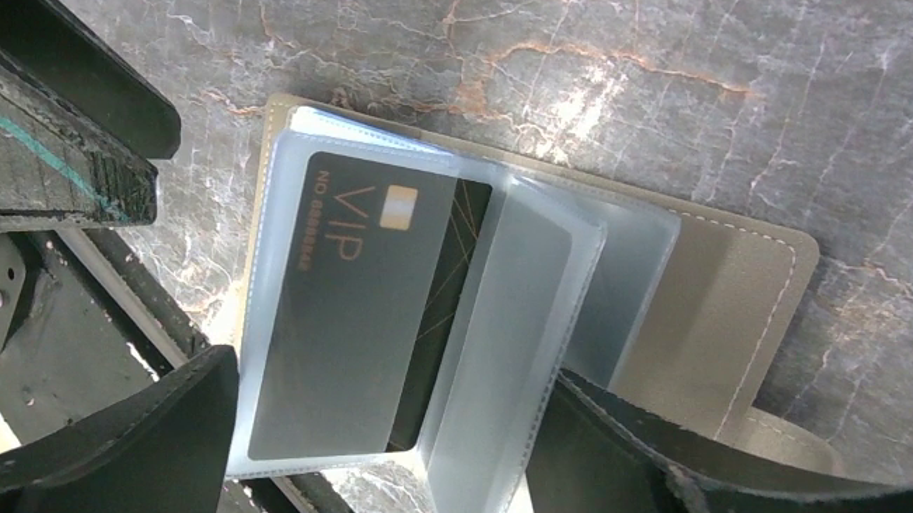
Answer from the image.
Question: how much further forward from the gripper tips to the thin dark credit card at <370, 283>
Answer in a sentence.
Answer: The axial distance from the jaws to the thin dark credit card at <370, 283> is 12 millimetres.

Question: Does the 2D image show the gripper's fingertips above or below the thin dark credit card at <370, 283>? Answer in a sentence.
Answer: The gripper's fingertips appear below the thin dark credit card at <370, 283> in the 2D image.

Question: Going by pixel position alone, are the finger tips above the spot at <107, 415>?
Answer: Yes.

